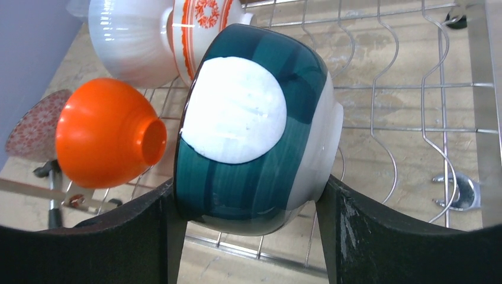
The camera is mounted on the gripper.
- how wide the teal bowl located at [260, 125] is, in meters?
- Just about 0.065 m.
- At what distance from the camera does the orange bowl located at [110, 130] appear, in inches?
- The orange bowl located at [110, 130] sits about 8.3 in away.
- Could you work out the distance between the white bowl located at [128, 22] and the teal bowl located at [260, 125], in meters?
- approx 0.218 m
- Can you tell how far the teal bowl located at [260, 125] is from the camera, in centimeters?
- Close to 9.3 cm.
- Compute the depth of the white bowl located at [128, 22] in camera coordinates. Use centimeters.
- It's about 23.8 cm away.
